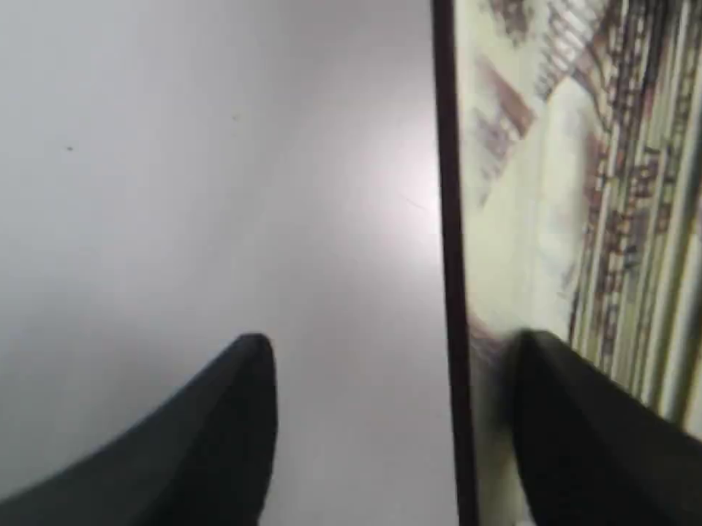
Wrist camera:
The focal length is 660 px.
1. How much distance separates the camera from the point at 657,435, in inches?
approx. 3.2 inches
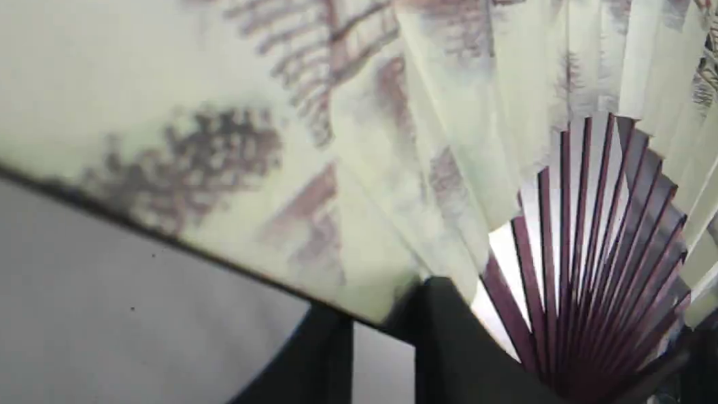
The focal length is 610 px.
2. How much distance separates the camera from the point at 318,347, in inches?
approx. 3.6 inches
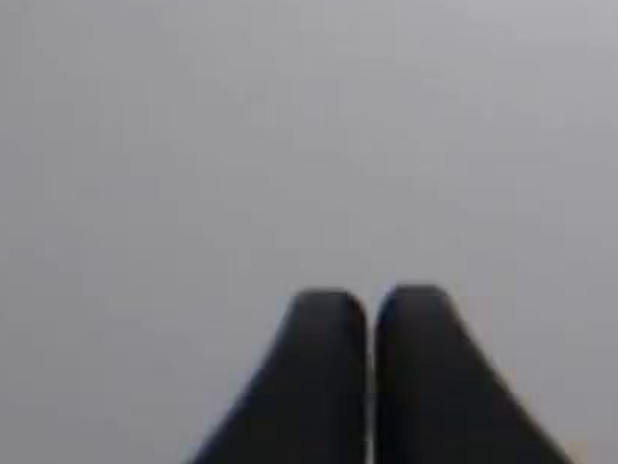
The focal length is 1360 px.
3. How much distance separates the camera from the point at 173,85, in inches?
approx. 9.8 inches
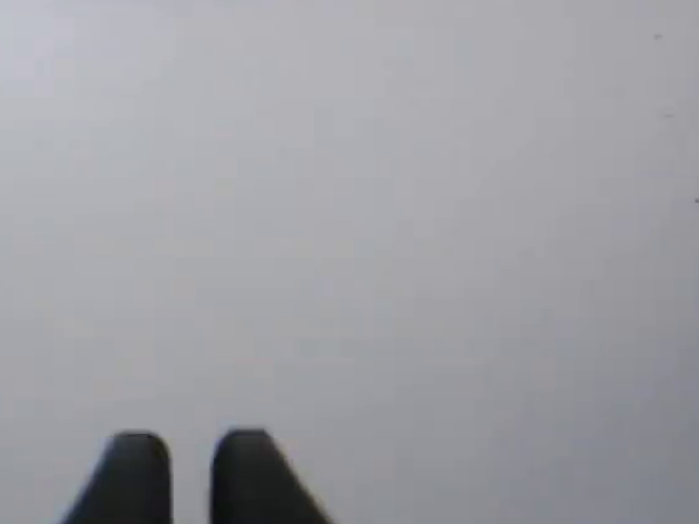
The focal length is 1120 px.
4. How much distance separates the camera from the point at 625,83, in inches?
approx. 11.6 inches
